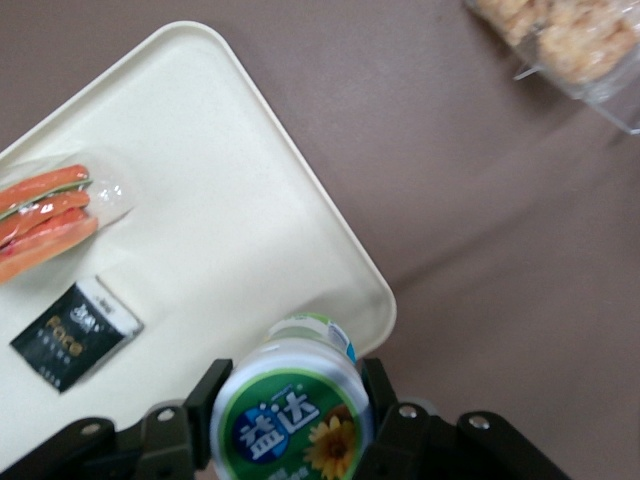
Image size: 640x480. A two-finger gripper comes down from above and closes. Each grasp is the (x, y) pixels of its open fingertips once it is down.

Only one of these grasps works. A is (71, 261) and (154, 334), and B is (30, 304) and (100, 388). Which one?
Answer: B

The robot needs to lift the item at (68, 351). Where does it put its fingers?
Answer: [[49, 294], [119, 367]]

